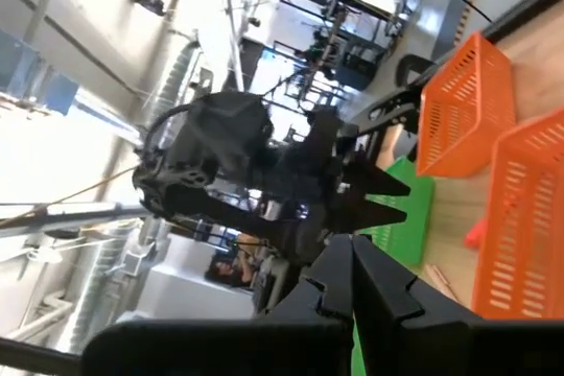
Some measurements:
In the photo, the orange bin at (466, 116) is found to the right of the gripper.
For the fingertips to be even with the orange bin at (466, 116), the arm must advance 364 mm.
